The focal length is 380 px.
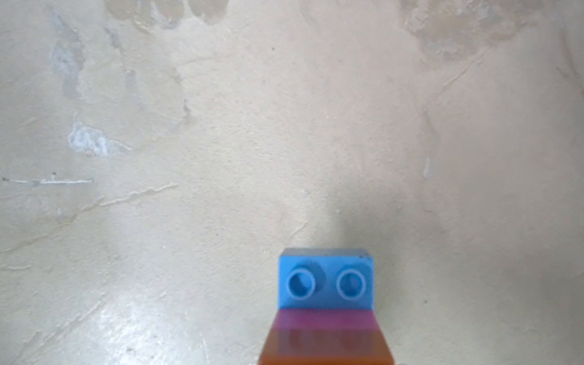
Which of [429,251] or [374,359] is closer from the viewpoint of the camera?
[374,359]

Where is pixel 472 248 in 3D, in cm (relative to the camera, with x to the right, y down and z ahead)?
(9.1, 3.1, 18.4)

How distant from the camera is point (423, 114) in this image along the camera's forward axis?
18.8cm

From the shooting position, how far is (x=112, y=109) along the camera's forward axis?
192 mm

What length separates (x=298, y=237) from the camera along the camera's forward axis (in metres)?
0.187

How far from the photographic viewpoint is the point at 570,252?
0.182 m

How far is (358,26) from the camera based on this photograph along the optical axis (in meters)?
0.190

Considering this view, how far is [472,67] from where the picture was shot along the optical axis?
18.8cm

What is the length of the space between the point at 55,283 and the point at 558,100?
260mm

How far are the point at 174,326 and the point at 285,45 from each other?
13.6cm

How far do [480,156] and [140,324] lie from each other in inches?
7.13

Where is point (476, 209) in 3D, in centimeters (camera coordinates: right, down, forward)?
(9.3, 1.2, 18.5)

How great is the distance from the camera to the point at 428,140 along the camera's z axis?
187 mm

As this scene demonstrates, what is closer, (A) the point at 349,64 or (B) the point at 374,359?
(B) the point at 374,359

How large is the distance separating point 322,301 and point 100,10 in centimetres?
16.8

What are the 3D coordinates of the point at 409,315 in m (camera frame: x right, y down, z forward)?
(0.058, 0.060, 0.184)

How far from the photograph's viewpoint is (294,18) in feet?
0.628

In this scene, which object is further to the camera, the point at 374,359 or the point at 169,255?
the point at 169,255

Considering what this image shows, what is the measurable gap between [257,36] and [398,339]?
154 mm

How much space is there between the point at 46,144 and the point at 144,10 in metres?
0.075

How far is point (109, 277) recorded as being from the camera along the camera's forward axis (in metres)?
0.190
